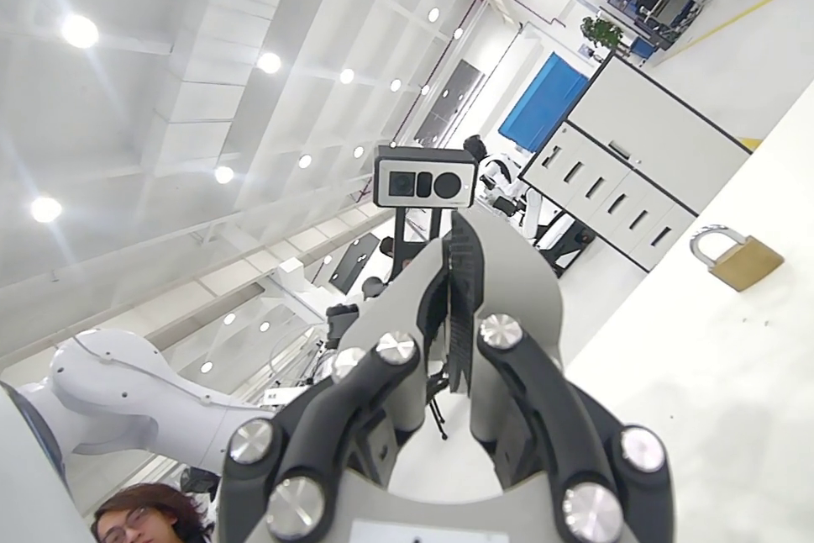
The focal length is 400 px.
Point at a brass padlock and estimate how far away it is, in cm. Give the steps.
Location: (743, 265)
Edge pixels: (718, 278), (746, 236)
Apparent size = sqrt((746 - 718)^2 + (278 - 236)^2) = 50 px
Actual size: about 3.9 cm
Depth = focal length * actual size / apparent size = 400 * 3.9 / 50 = 31.2 cm
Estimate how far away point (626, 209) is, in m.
2.466
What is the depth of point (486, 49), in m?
6.001
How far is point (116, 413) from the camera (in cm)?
40.9
